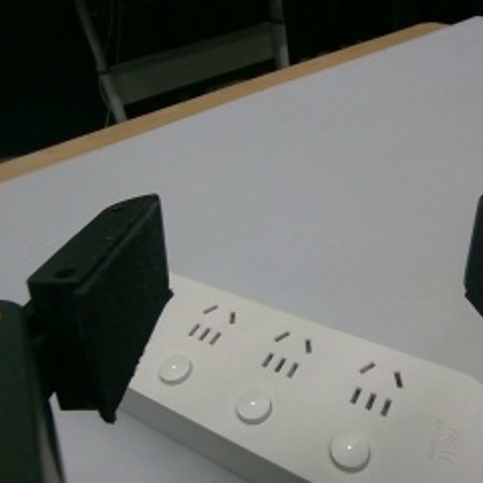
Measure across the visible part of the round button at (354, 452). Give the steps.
Actual size ≈ 1.4 cm
Endpoints: (331, 452), (369, 452)
Size in the image = 369 - 331 = 38 px
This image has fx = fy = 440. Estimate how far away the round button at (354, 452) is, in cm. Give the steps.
Depth = focal length * actual size / size in the image = 440 * 1.4 / 38 = 16.2 cm
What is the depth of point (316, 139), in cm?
43.5
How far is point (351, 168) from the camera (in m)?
0.39
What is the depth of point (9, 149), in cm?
169.3
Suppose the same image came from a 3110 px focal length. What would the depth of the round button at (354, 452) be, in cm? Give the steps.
Depth = focal length * actual size / size in the image = 3110 * 1.4 / 38 = 114.6 cm
